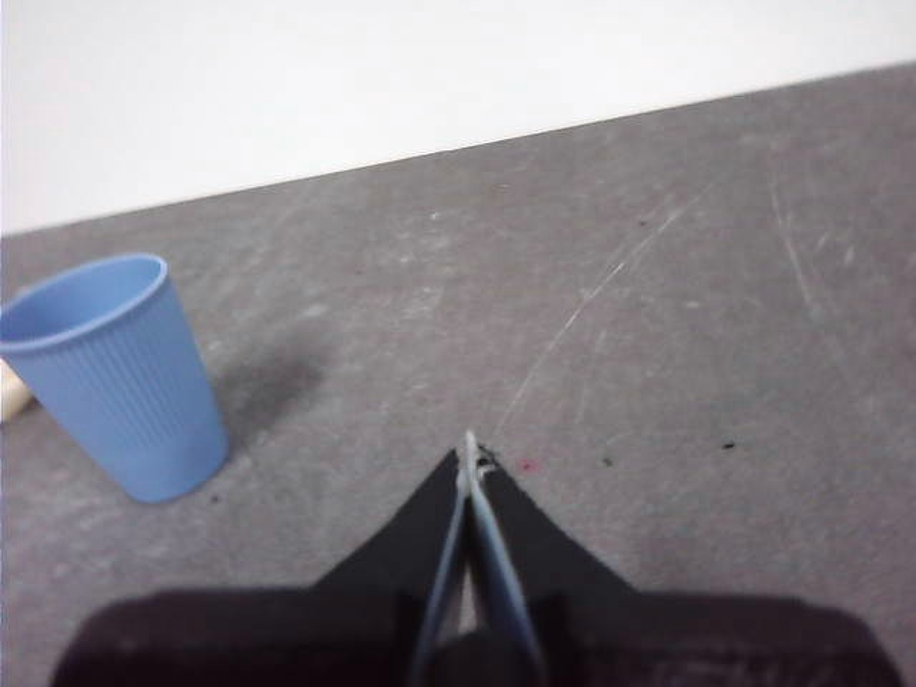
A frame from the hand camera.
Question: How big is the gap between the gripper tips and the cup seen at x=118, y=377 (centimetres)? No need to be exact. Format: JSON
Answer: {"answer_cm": 21}

